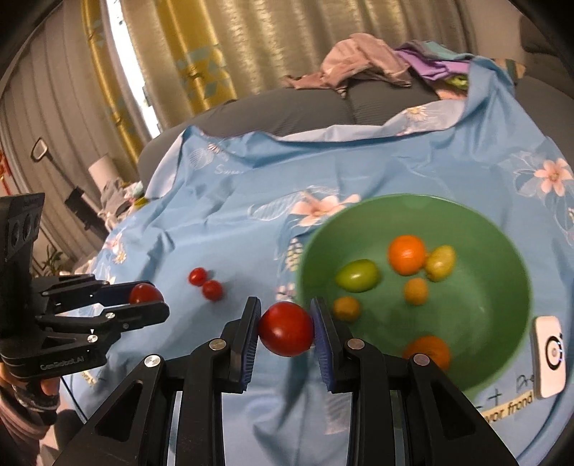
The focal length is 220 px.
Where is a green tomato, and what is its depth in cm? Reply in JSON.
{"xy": [359, 275], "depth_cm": 21.2}
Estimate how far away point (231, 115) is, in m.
0.554
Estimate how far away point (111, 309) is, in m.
0.112
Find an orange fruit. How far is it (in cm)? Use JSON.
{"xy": [407, 251], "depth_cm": 20.6}
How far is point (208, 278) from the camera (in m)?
0.308
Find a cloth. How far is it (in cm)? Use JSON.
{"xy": [343, 62], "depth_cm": 42.7}
